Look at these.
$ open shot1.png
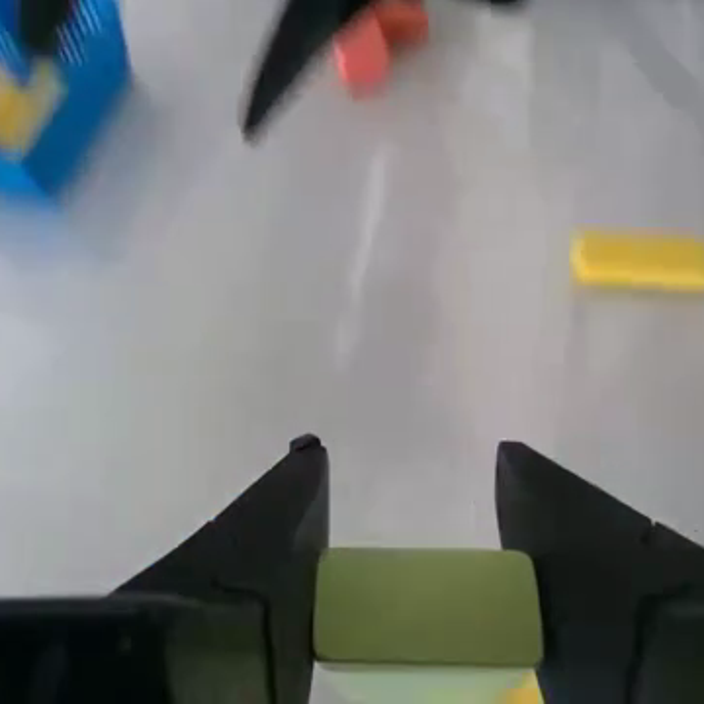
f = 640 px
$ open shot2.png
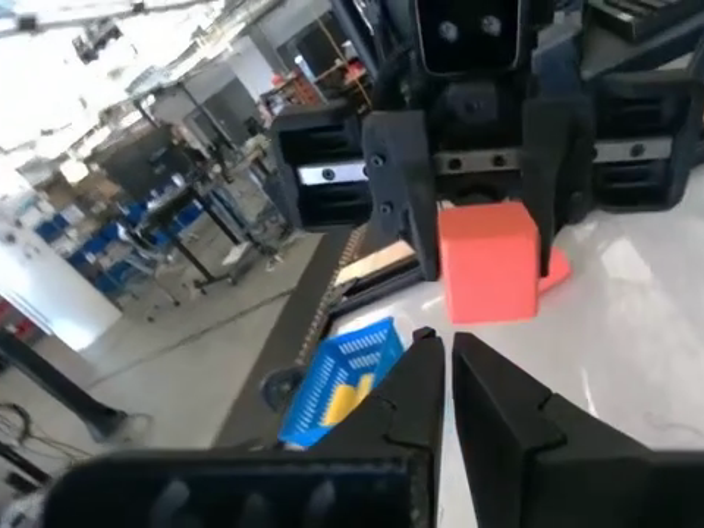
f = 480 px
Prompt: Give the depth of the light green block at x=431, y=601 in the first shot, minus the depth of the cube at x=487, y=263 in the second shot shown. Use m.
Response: -0.062 m

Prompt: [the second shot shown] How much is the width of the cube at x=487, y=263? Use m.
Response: 0.029 m

